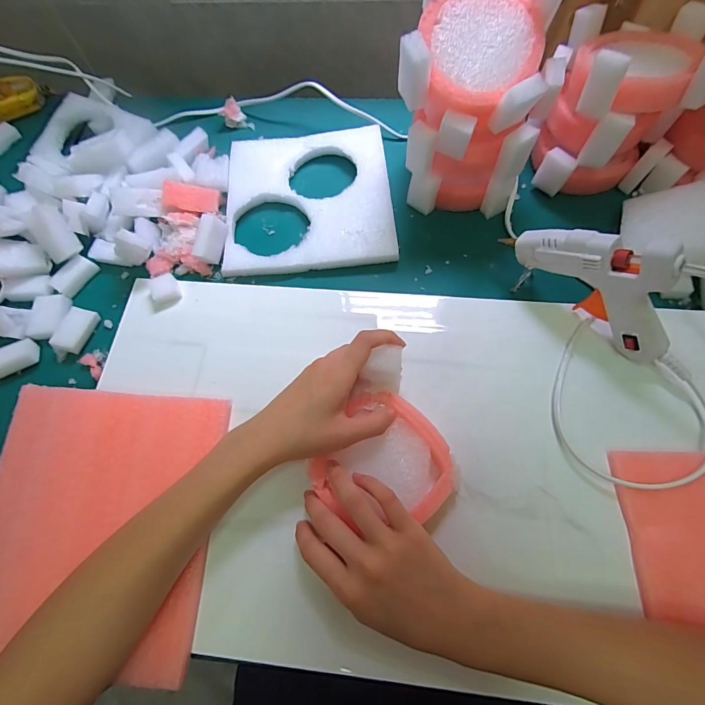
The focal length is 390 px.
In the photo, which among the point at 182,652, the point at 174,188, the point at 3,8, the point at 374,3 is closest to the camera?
the point at 182,652

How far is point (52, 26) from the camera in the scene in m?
0.572

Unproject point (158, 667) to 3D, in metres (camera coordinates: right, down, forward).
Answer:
(-0.129, 0.209, 0.257)

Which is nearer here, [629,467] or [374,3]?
[629,467]

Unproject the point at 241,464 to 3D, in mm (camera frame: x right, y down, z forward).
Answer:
(-73, 73, 254)

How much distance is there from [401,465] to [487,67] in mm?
318

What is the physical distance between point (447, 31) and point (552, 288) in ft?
0.764

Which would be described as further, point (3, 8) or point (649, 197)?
point (3, 8)

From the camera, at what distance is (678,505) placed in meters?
0.279

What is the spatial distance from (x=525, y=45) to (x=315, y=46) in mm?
375

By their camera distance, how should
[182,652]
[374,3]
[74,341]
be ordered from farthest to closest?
[374,3]
[74,341]
[182,652]

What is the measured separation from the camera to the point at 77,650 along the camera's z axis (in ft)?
0.744

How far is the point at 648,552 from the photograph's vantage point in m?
0.271

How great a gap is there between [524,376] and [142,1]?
0.697m

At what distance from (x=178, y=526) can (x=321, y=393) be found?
0.123 metres

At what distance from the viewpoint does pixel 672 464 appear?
279mm

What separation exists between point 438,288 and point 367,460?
18.7 cm

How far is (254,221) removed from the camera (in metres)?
0.427

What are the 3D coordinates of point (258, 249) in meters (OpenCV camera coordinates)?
(-0.096, -0.105, 0.395)

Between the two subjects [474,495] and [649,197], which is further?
[649,197]

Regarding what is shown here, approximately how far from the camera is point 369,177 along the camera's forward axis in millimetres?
414

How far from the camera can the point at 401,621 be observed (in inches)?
9.11

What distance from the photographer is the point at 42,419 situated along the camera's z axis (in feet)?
1.037
